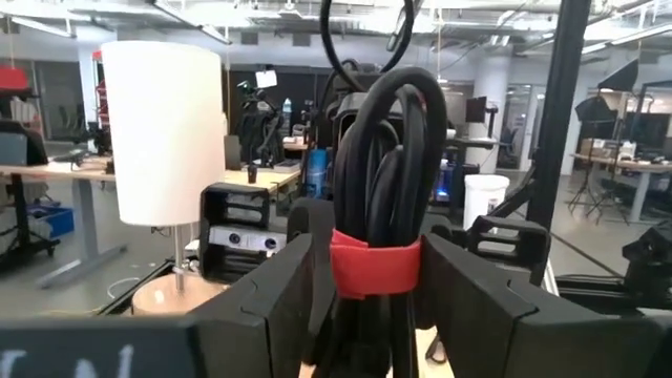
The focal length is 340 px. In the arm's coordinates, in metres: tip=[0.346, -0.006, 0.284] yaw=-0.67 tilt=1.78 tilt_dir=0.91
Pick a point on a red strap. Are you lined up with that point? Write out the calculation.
Red strap: pixel (375, 266)
Where the gripper would land if lowered straight down: (362, 337)
Error right in the picture ≈ 0.001 m
Error up in the picture ≈ -0.014 m, after correcting for the viewing angle (in raw pixels, the point is above the landing spot)
Picture right, in the arm's axes = (cos(yaw), sin(yaw)) = (cos(-0.67), sin(-0.67)) = (0.784, -0.621)
Picture up, in the arm's axes = (-sin(yaw), cos(yaw)) = (0.621, 0.784)
Move = error right · picture right + error up · picture up = 0.001 · (0.784, -0.621) + (-0.014) · (0.621, 0.784) = (-0.008, -0.012) m
Target = tip + move = (0.346, -0.006) + (-0.008, -0.012) = (0.338, -0.018) m
Distance to move = √((-0.008)² + (-0.012)²) = 0.014 m
Lined up (within 0.02 m)? 0.014 < 0.02, so yes
